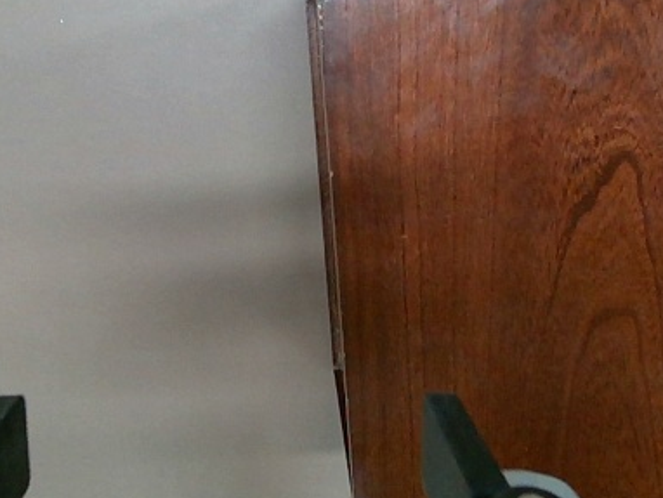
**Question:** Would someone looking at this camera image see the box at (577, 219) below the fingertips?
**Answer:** no

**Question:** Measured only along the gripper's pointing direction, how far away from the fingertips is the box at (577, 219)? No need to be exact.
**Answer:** approx. 20 cm

